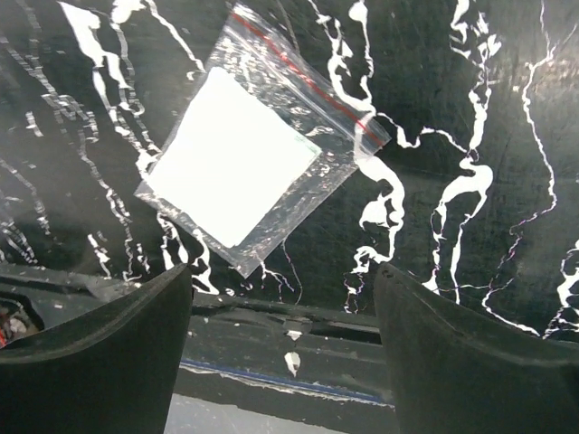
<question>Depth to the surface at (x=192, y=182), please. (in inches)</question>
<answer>9.1</answer>
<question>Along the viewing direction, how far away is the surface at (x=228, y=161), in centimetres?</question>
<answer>21.8</answer>
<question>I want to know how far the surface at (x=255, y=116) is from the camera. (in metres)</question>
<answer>0.199</answer>
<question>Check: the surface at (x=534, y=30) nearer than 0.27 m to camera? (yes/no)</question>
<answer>Yes.</answer>
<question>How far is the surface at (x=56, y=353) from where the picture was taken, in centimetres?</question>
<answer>6.5</answer>
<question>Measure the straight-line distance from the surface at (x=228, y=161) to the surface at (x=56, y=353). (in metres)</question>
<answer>0.162</answer>
